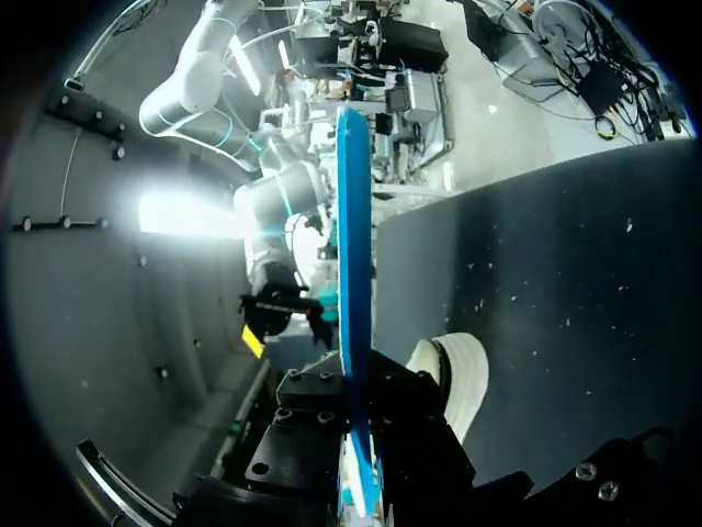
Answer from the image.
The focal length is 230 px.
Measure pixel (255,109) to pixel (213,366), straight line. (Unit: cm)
Approximately 512.5 cm.
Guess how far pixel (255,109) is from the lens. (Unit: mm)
Close to 3633 mm.
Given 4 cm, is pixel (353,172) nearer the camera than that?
no
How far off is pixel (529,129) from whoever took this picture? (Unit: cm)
Roughly 69.3 cm from the viewpoint.
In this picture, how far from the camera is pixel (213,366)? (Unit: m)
That's 3.357 m.
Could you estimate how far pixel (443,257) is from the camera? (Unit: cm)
The depth is 26.8 cm.
